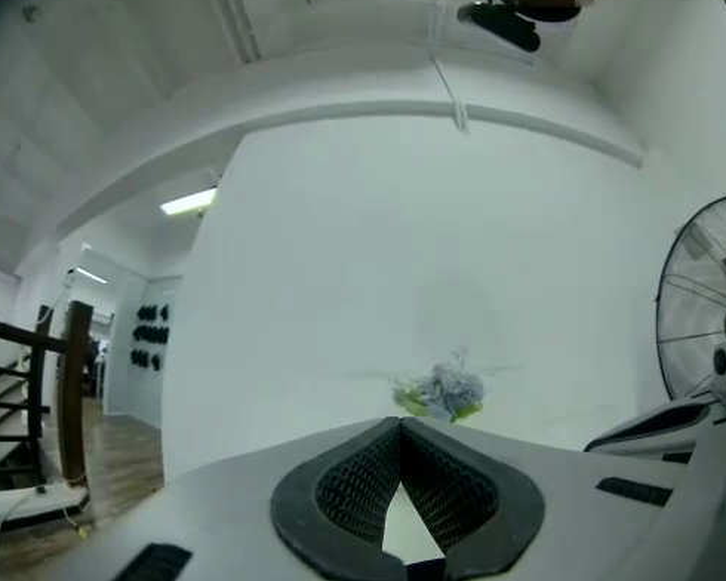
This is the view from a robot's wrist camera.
(1) Depth of pixel (362,372) from the viewer, in inches?
Solution: It's roughly 20.1 inches from the lens.
(2) What distance separates pixel (212,211) from the camera, in inches?
Solution: Close to 30.6 inches.
(3) Which has the lower depth value, pixel (525,138) or pixel (560,383)?
Solution: Pixel (560,383), it seems.
(4) Depth of pixel (240,240) from the viewer, in inches?
Solution: It's 27.5 inches away.
(5) From the camera, how far is pixel (500,166), in inches?
Solution: Close to 27.4 inches.
(6) Could you check if pixel (262,292) is closer to the camera than 40 inches?
Solution: yes
